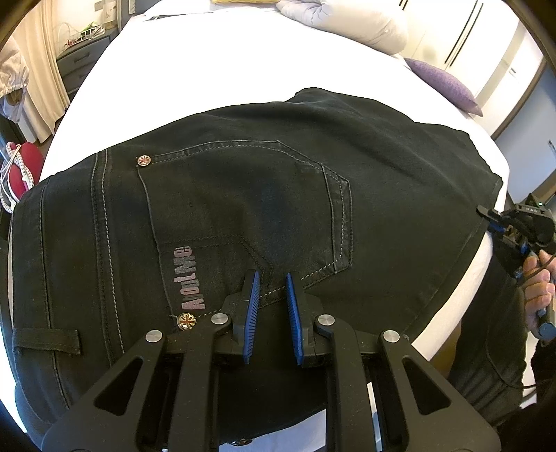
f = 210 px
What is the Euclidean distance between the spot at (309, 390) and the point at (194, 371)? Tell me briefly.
Just about 7.6 cm.

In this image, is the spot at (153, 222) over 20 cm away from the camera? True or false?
false

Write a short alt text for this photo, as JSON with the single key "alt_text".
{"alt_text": "Black denim overalls spread out on a white bed, with dark gripper fingers in the foreground"}

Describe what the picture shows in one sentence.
A black denim garment with copper-coloured buttons lies across a white bed, with a gripper's dark fingers in front of it and a hand holding a blue and black device at the right edge.

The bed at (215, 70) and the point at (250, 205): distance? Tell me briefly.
25.0 cm

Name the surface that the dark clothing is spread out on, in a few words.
A white bed

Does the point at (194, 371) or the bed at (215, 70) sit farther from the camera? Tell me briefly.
Probably the bed.

